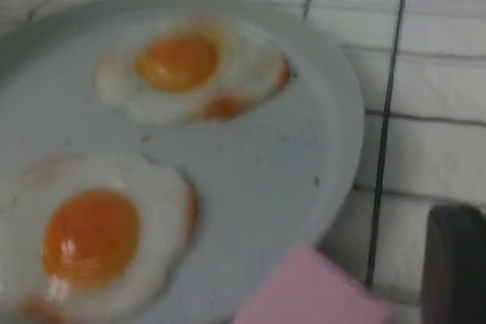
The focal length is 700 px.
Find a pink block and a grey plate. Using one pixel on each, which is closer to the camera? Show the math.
Pink block: at (311, 316), depth ≈ 20.0 cm
Grey plate: at (12, 111), depth ≈ 31.7 cm
Comparison: 20.0 < 31.7
Closer to the camera: pink block
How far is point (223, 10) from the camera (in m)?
0.345
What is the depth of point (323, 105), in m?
0.303
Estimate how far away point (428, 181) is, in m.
0.272
